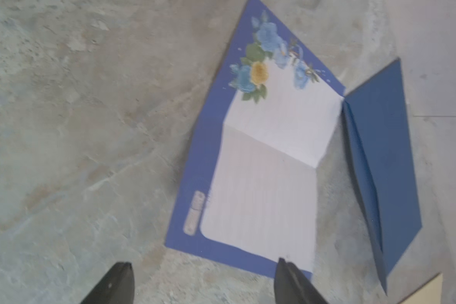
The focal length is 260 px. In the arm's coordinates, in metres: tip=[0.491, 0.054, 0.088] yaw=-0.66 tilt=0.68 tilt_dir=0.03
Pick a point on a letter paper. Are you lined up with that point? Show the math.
Letter paper: pixel (262, 171)
Where the gripper would land if lowered straight down: (144, 210)
Offset right in the image ≈ 0.091 m
Offset up in the image ≈ 0.011 m
Image right, in the arm's axes = (cos(yaw), sin(yaw)) = (cos(-0.66), sin(-0.66)) = (0.790, -0.613)
Image up, in the arm's axes = (-sin(yaw), cos(yaw)) = (0.613, 0.790)
Move = offset right × image right + offset up × image up = 0.091 × (0.790, -0.613) + 0.011 × (0.613, 0.790) = (0.079, -0.047) m
New position = tip + move = (0.491, 0.054) + (0.079, -0.047) = (0.570, 0.007) m
Length of the move = √(0.079² + (-0.047)²) = 0.092 m
Lined up (within 0.02 m)? 0.092 ≥ 0.02, so no
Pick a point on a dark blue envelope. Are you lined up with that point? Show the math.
Dark blue envelope: pixel (383, 163)
Where the gripper would land if lowered straight down: (144, 210)
Offset right in the image ≈ 0.257 m
Offset up in the image ≈ 0.001 m
Image right, in the arm's axes = (cos(yaw), sin(yaw)) = (cos(-0.66), sin(-0.66)) = (0.790, -0.613)
Image up, in the arm's axes = (-sin(yaw), cos(yaw)) = (0.613, 0.790)
Move = offset right × image right + offset up × image up = 0.257 × (0.790, -0.613) + 0.001 × (0.613, 0.790) = (0.204, -0.157) m
New position = tip + move = (0.491, 0.054) + (0.204, -0.157) = (0.695, -0.103) m
Length of the move = √(0.204² + (-0.157)²) = 0.257 m
Lined up (within 0.02 m)? 0.257 ≥ 0.02, so no
